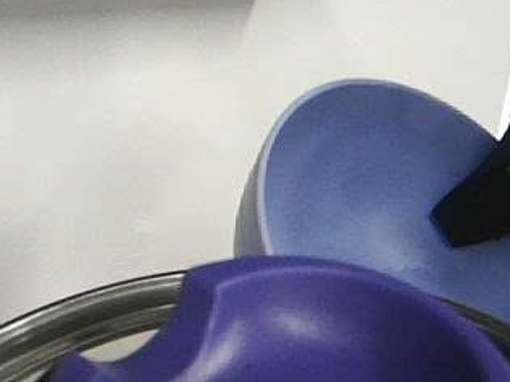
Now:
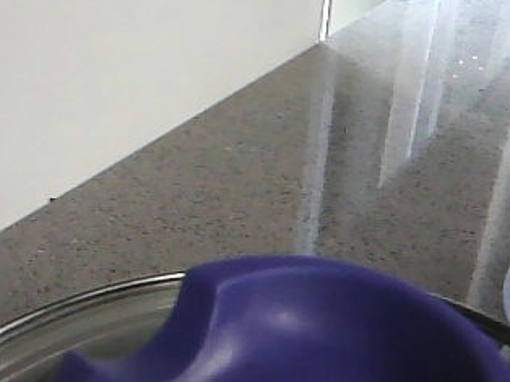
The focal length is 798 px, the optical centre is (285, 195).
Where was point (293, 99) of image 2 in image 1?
hidden
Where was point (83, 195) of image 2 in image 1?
hidden
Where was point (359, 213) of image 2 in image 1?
hidden
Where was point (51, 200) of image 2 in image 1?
hidden
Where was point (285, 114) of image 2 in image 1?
hidden
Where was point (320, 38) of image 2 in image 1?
hidden
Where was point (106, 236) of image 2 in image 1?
hidden
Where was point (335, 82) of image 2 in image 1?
hidden
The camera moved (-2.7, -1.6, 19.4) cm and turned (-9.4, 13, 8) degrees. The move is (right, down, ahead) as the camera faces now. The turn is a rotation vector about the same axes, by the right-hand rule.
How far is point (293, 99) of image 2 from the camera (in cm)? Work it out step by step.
Same point in image 1: hidden, so can't triangulate
Estimated depth ≈ 65.2 cm
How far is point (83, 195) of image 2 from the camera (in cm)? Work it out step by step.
Same point in image 1: hidden, so can't triangulate
Estimated depth ≈ 50.4 cm
